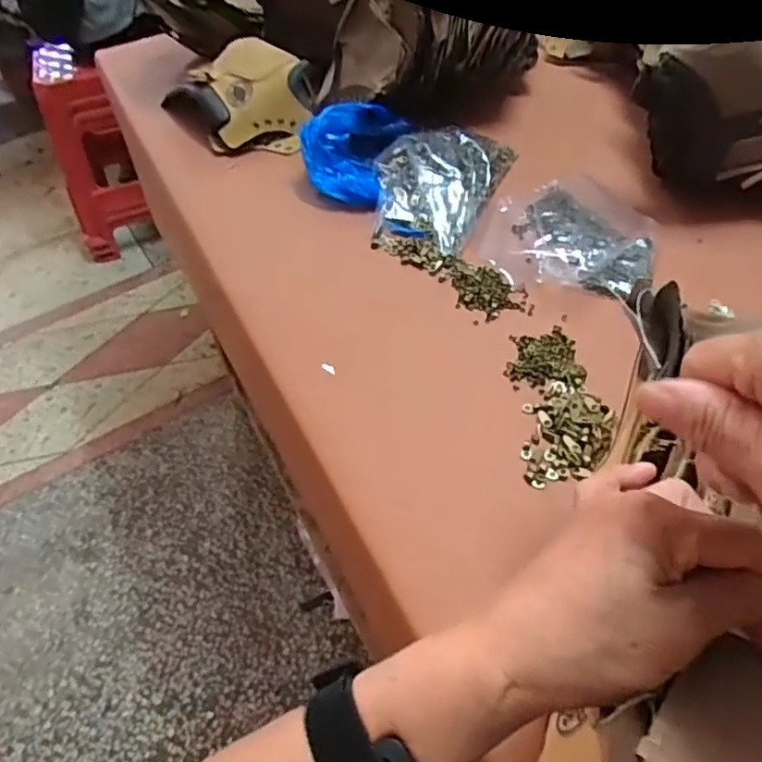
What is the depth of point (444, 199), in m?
0.689
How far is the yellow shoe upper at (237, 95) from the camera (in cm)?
83.3
